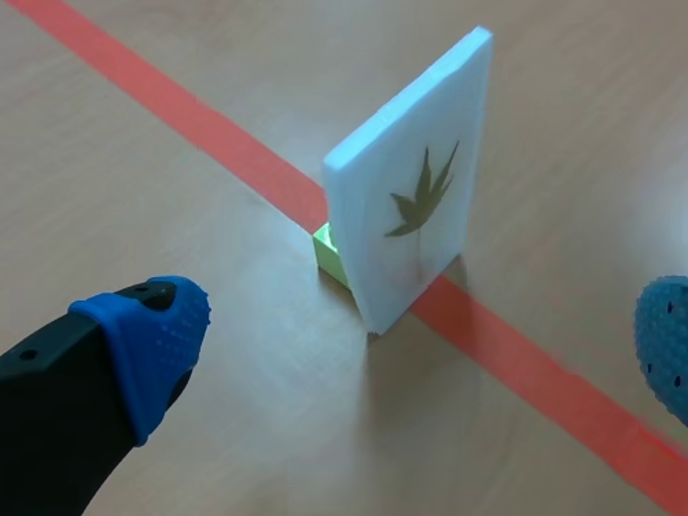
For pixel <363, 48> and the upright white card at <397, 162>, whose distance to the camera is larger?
That would be pixel <363, 48>.
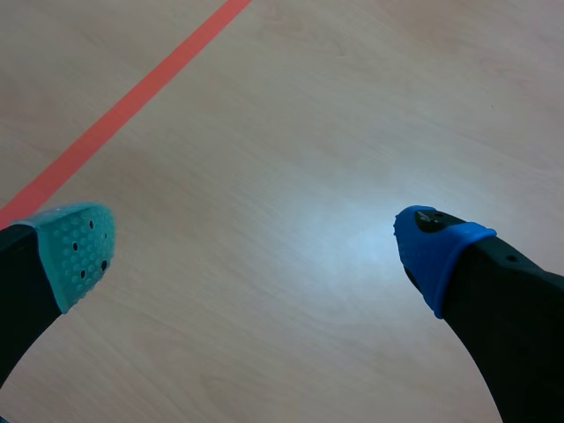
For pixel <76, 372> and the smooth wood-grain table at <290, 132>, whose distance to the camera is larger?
That would be the smooth wood-grain table at <290, 132>.
